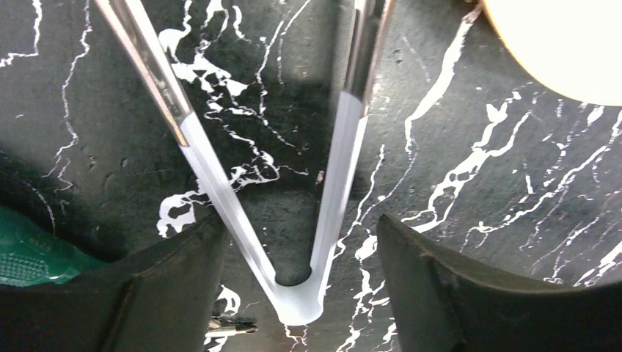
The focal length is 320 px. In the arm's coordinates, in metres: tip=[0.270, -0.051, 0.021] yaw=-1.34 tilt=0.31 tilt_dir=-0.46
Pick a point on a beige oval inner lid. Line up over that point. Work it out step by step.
Beige oval inner lid: pixel (560, 34)
Going straight down, the gripper lands at: (297, 207)
Gap right in the picture ~ 0.088 m
Gap up in the picture ~ 0.080 m
Picture right, in the arm's axes = (cos(yaw), sin(yaw)) = (cos(-1.34), sin(-1.34)) = (0.229, -0.973)
Picture up, in the arm's axes = (-sin(yaw), cos(yaw)) = (0.973, 0.229)
Move = gap right * picture right + gap up * picture up = 0.088 * (0.229, -0.973) + 0.080 * (0.973, 0.229) = (0.098, -0.067) m
New position = tip + move = (0.270, -0.051) + (0.098, -0.067) = (0.368, -0.118) m
Distance to move = sqrt(0.098**2 + (-0.067)**2) = 0.119 m
Lined up to begin with (within 0.02 m)? 0.119 >= 0.02, so no
